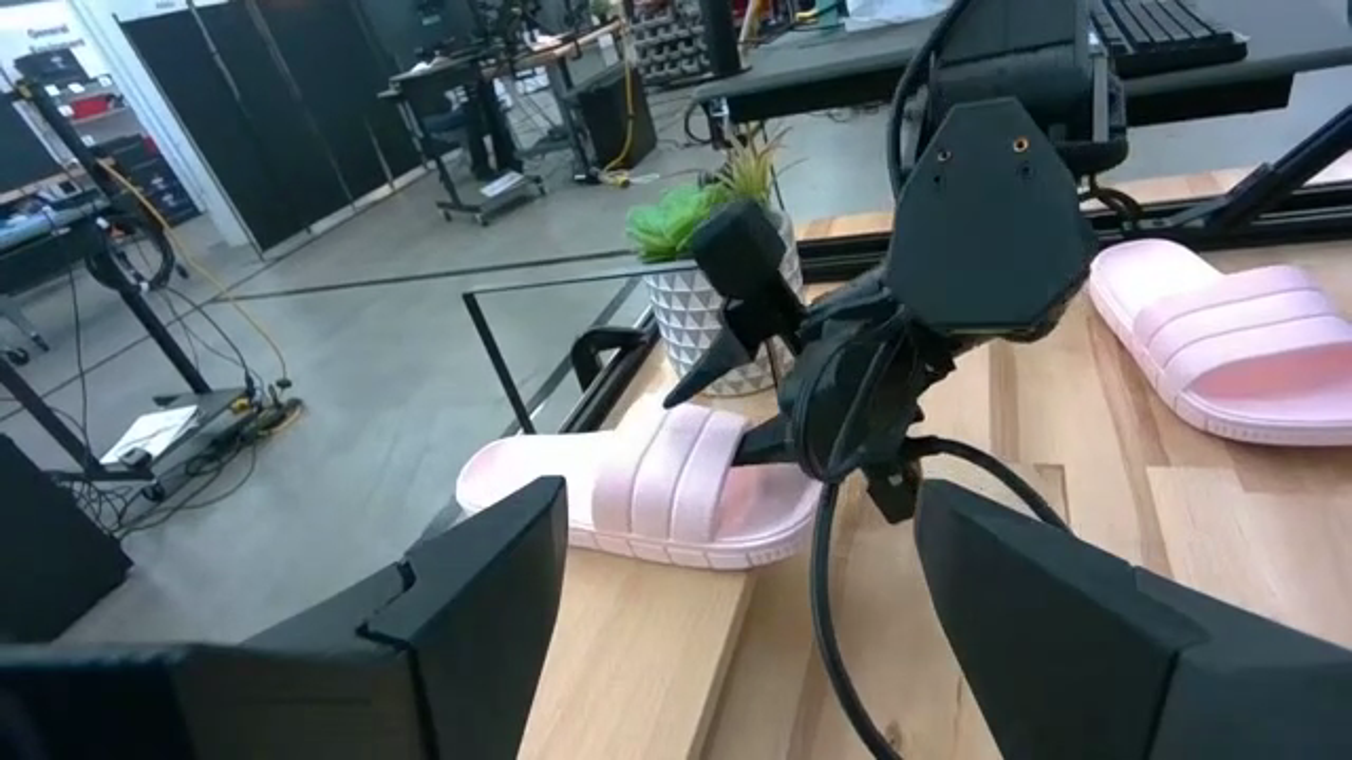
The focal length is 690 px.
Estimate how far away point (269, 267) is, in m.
4.79
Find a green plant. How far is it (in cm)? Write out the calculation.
Pixel: (660, 224)
Endpoints: (636, 244), (725, 200)
Apparent size = sqrt((725 - 636)**2 + (244 - 200)**2) = 99 px
Real size ~ 8.1 cm
Depth = focal length * real size / apparent size = 690 * 8.1 / 99 = 56.5 cm
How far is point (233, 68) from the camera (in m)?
4.40
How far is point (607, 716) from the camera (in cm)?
32.9
